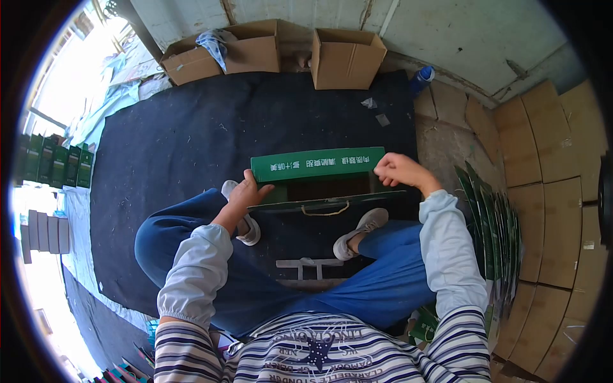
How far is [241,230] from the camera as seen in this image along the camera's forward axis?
1.959 feet

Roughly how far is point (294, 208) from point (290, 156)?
5.17 inches

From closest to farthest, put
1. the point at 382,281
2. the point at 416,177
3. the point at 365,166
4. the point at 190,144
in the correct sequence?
the point at 416,177 < the point at 382,281 < the point at 365,166 < the point at 190,144

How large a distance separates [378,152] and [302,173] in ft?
0.682

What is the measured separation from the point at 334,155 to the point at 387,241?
258mm

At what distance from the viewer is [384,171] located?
0.391 meters

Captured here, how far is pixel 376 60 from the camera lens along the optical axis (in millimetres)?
600

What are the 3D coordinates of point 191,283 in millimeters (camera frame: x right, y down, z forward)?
(-178, 121, 227)

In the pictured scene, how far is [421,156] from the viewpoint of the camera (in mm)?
798

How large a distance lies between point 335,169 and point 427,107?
2.249ft

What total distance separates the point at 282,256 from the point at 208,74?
2.943 ft

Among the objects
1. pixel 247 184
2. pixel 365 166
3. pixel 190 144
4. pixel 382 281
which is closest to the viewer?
pixel 382 281

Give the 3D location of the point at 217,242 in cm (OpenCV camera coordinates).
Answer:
(-16.4, 7.2, 30.0)

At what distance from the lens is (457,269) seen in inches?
9.89

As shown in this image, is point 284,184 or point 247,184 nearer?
point 247,184

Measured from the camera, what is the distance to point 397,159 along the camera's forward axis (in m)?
0.383

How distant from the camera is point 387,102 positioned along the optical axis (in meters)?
0.749

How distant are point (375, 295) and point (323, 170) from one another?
31.4cm

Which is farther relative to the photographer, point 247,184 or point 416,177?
point 247,184

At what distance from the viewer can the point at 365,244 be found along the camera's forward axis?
22.86 inches

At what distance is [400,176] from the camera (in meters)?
0.363

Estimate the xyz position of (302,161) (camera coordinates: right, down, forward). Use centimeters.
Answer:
(-2.9, -9.5, 47.4)
